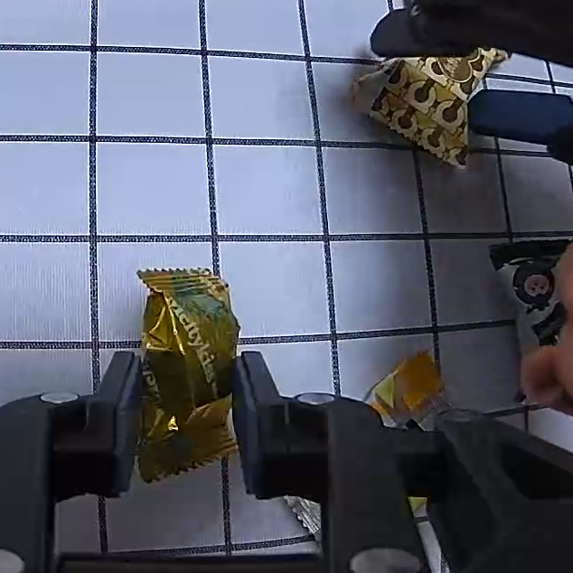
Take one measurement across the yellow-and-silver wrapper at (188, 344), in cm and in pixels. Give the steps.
Real size ≈ 4.9 cm
Edge pixels: (188, 469), (189, 269)
Size in the image = √((189 - 188)² + (469 - 269)²) = 200 px
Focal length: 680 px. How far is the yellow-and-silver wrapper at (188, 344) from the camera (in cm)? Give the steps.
Depth = focal length · real size / size in the image = 680 · 4.9 / 200 = 16.7 cm
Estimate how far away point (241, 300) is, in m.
0.229
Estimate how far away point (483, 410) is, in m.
0.235
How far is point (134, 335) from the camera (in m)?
0.221
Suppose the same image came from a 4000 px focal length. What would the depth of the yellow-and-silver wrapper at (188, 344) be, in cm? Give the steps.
Depth = focal length · real size / size in the image = 4000 · 4.9 / 200 = 98.0 cm
